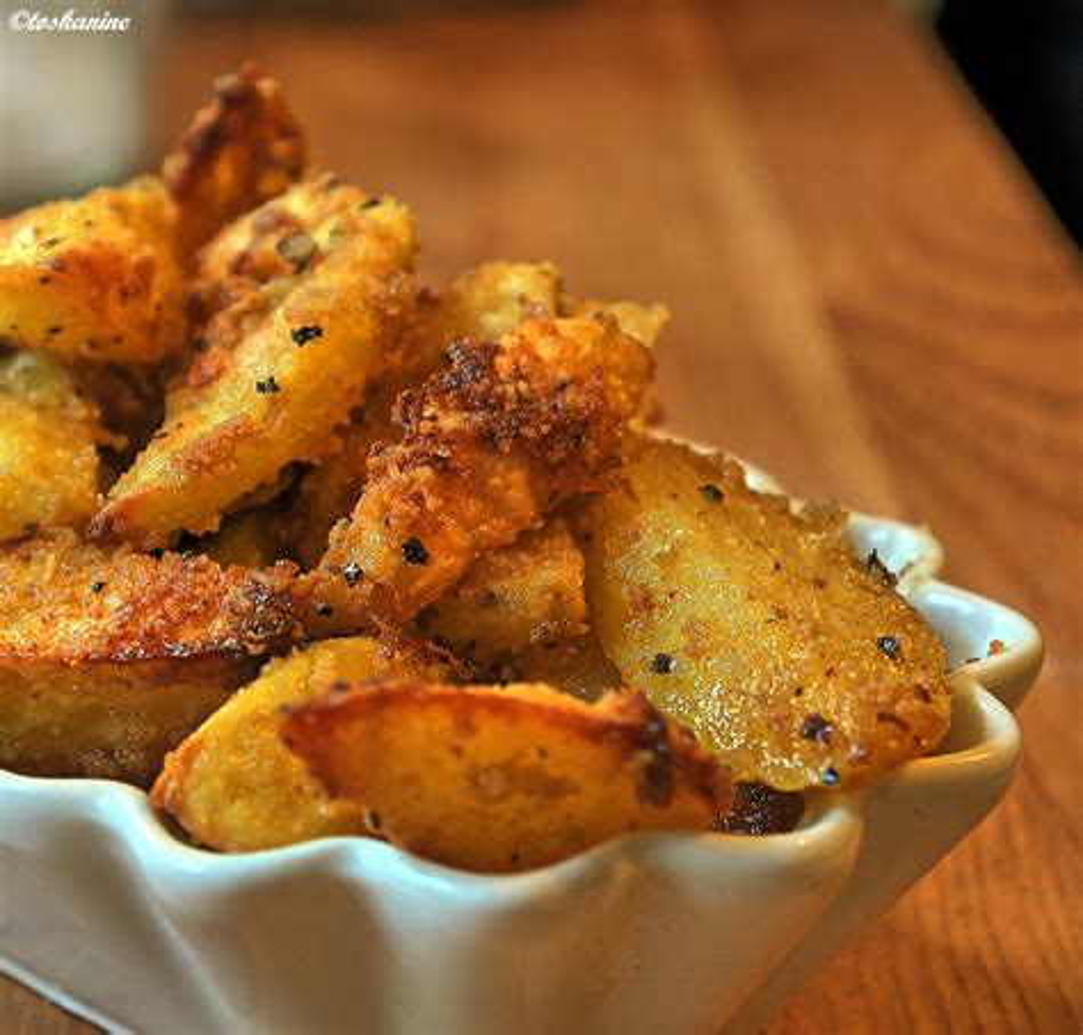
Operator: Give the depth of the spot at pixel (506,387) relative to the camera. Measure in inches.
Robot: 15.8in.
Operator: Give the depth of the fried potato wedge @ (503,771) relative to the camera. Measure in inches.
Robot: 13.6in.
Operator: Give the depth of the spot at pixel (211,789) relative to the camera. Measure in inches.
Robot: 14.3in.
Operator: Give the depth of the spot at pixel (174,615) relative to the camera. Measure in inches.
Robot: 15.1in.
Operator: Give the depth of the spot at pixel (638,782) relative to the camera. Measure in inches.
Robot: 13.6in.
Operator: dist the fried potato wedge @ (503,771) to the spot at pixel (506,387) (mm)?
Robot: 77mm.
